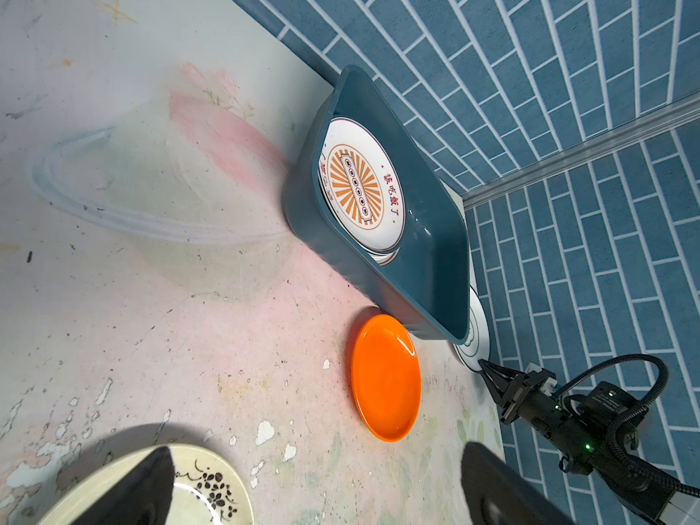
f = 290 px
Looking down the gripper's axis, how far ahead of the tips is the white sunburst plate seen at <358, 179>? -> approximately 35.7 cm
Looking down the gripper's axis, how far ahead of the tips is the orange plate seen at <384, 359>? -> approximately 26.0 cm
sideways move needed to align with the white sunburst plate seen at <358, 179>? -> 6.2 cm to the right
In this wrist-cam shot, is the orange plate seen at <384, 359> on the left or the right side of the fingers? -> right
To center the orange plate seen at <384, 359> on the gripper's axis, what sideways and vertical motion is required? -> 9.8 cm to the right; 17.9 cm down
